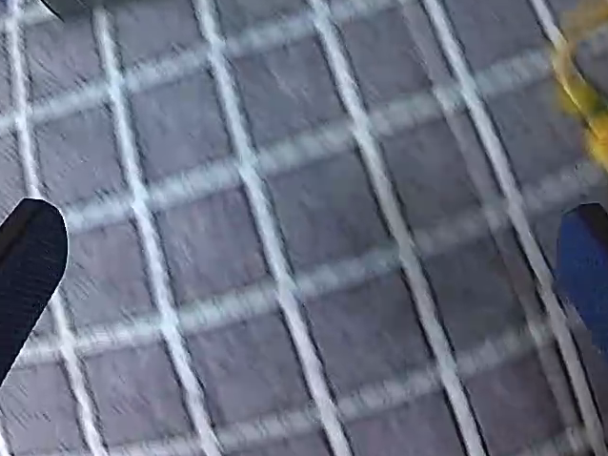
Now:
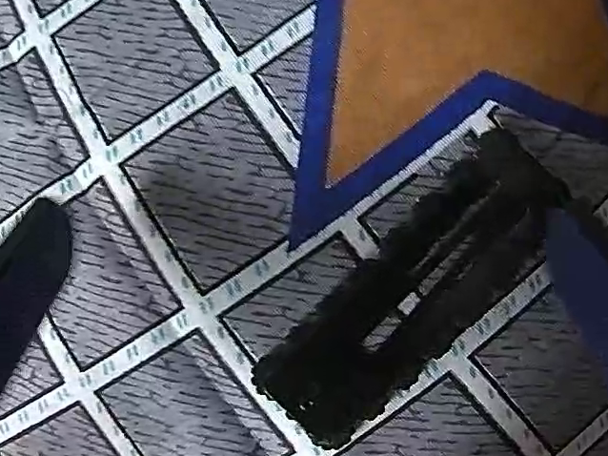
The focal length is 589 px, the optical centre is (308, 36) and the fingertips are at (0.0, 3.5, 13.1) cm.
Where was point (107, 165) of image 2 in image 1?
[558, 324]
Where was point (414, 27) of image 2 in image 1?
out of view
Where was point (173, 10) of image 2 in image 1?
out of view
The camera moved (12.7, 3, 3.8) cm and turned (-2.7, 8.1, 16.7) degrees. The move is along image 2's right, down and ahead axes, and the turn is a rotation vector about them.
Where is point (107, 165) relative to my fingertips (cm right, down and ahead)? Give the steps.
In image 1: (558, 324)
Lens distortion: too large to triangulate
Estimated depth: about 13.5 cm
Right of the camera: about -4.9 cm
Down from the camera: about 3.1 cm
From the fingertips = (right, down, depth) - fingertips = (-4.9, 3.1, 13.5) - (0.0, 3.5, 13.1) = (-4.9, -0.4, 0.4) cm
If I closed now, would that point be between the fingertips? maybe
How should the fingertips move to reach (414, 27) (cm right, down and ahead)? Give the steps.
In image 1: out of view, so can't triangulate
Estimated depth: about 14.4 cm
Right of the camera = (x - centre x) * depth / focal length = (414 - 308) * 14.4 / 589 = 2.6 cm
Down from the camera = (y - centre y) * depth / focal length = (27 - 36) * 14.4 / 589 = -0.2 cm
From the fingertips = (right, down, depth) - fingertips = (2.6, -0.2, 14.4) - (0.0, 3.5, 13.1) = (2.6, -3.7, 1.3) cm
If I closed now, would that point be between the fingertips? no
